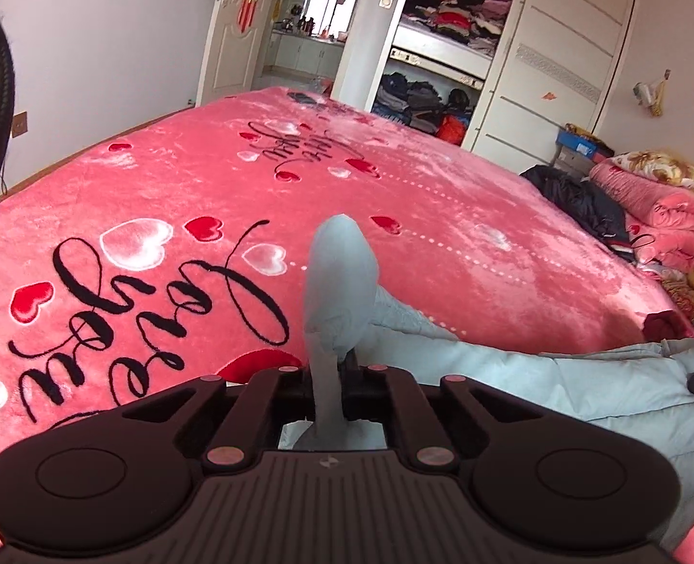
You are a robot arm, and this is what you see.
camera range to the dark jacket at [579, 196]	1.11 metres
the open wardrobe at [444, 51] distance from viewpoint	1.91 metres
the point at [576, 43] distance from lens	1.61 metres
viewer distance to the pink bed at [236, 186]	0.52 metres
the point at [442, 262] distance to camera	0.52 metres
